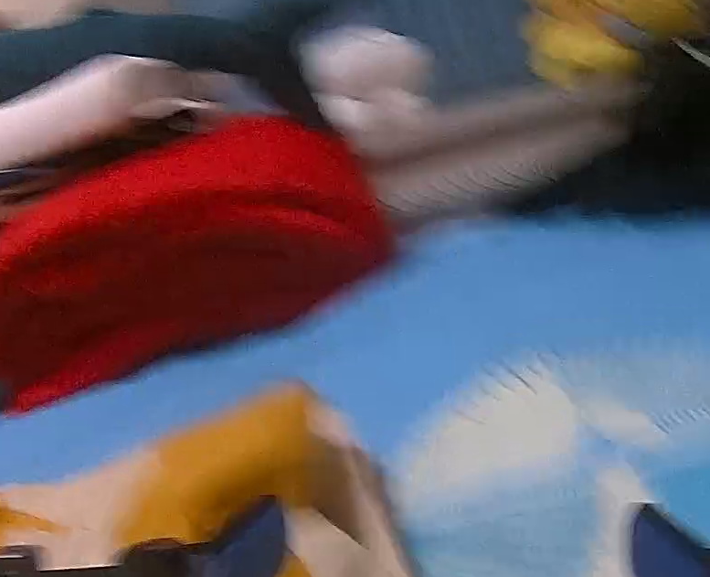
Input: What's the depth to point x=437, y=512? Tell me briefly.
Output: Roughly 37.4 cm.
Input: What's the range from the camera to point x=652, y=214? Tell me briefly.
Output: Point x=652, y=214 sits about 77.7 cm away.
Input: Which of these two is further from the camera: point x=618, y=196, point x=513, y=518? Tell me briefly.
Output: point x=618, y=196
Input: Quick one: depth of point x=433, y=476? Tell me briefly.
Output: The depth is 41.2 cm.
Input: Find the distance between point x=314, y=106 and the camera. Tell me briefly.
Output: Looks like 96.7 cm.
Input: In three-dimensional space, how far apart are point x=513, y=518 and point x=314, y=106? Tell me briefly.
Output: About 74.6 cm, straight-line.
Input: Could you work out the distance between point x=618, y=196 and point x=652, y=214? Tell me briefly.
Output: About 6.6 cm.
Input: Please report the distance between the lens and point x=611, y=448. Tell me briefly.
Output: Approximately 37.3 cm.
